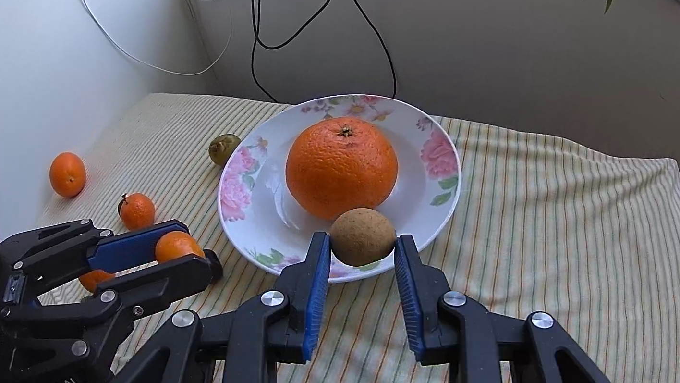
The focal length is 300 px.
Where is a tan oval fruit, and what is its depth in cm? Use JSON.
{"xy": [361, 233], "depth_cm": 11.6}
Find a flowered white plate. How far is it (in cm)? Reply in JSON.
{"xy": [260, 214], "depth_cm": 20.5}
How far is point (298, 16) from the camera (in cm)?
43.8
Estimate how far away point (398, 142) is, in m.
0.240
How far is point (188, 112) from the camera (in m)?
0.359
